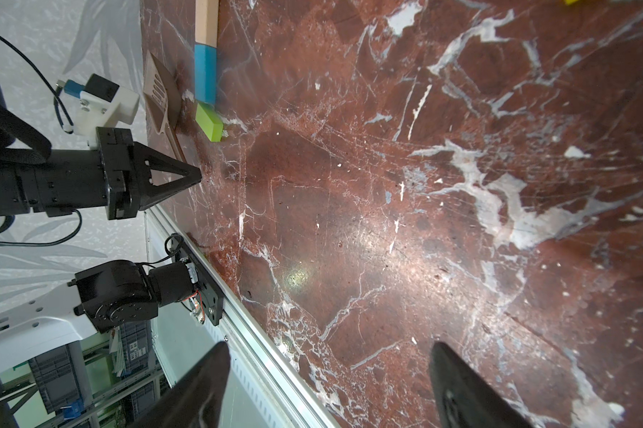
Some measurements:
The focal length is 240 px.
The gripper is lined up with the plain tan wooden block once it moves 14.4 centimetres to the left and 14.2 centimetres up.
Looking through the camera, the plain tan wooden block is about 28.3 centimetres away.
